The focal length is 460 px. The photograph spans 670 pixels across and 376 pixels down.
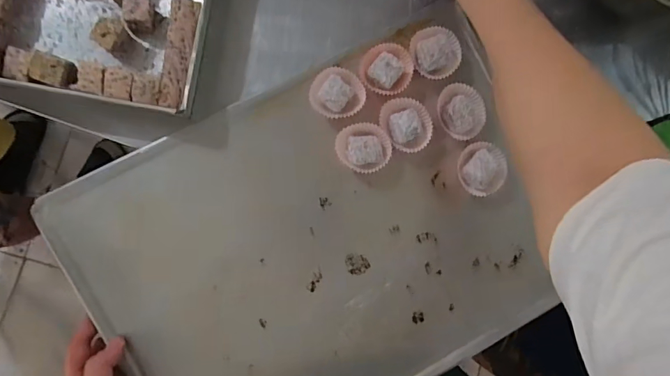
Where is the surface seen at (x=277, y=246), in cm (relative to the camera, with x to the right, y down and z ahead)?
(-5.6, 5.7, 44.5)

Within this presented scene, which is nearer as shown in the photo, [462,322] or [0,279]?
[462,322]

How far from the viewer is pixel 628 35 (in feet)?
1.63

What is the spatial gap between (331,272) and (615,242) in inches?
10.64

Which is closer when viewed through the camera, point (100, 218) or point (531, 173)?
point (531, 173)

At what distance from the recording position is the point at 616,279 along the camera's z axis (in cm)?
21.8

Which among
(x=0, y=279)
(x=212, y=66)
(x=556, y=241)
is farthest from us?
(x=0, y=279)

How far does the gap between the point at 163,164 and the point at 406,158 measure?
0.23 metres

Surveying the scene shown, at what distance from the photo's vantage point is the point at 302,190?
0.45 m

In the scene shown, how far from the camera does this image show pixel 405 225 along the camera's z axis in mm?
457

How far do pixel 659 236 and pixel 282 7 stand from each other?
1.224 ft

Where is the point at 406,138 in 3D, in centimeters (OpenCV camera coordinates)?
(6.8, -4.7, 42.8)

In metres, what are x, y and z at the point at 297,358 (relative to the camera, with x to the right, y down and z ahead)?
(-0.036, 0.165, 0.445)

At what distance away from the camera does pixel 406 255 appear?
1.498ft

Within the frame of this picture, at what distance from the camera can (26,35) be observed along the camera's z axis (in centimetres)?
43.0

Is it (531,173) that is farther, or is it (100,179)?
(100,179)

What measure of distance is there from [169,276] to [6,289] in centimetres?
95.7

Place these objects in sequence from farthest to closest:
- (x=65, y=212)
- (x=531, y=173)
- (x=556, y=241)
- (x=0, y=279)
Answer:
(x=0, y=279)
(x=65, y=212)
(x=531, y=173)
(x=556, y=241)

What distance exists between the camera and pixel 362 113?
45.3 centimetres

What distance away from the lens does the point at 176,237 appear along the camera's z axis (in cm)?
43.7

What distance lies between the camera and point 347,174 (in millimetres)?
452

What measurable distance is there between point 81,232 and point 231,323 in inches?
6.31

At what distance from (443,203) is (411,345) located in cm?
14.5
